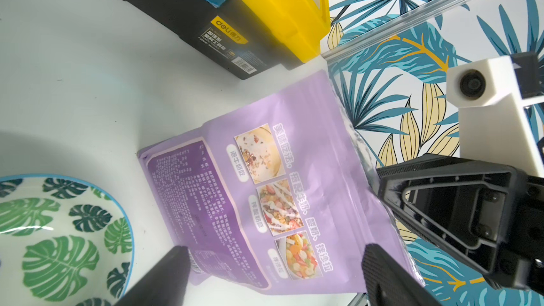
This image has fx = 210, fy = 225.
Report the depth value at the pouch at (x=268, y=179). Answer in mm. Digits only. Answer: 165
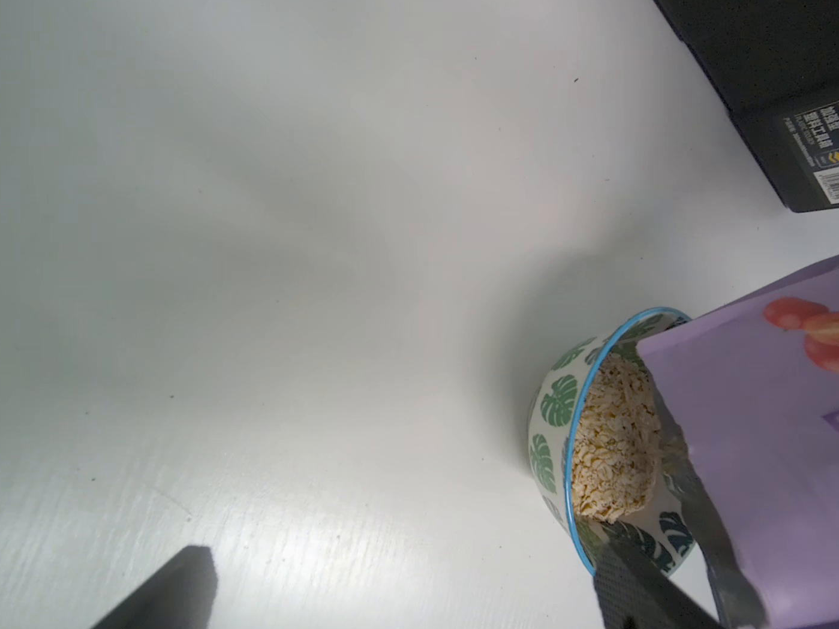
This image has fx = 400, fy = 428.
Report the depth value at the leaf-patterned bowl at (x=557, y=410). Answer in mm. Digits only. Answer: 169
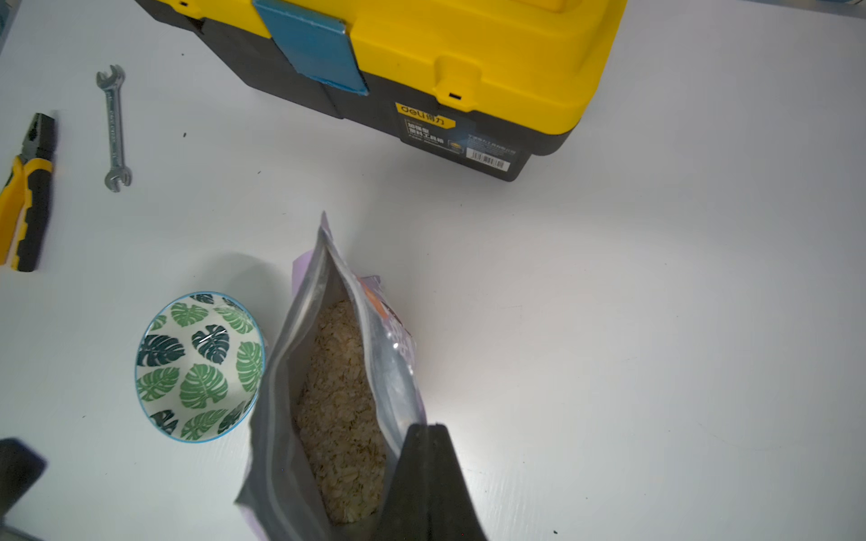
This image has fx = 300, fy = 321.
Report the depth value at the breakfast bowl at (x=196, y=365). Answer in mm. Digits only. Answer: 313
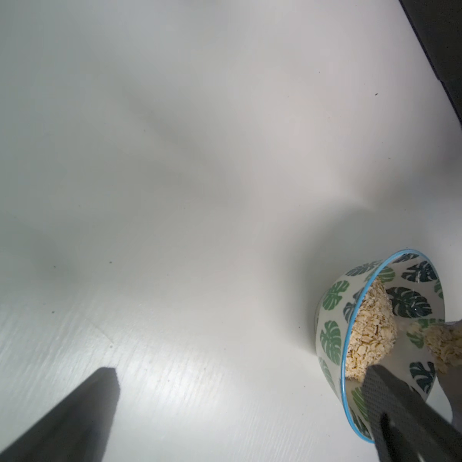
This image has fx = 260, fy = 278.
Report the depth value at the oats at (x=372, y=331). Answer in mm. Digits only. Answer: 215
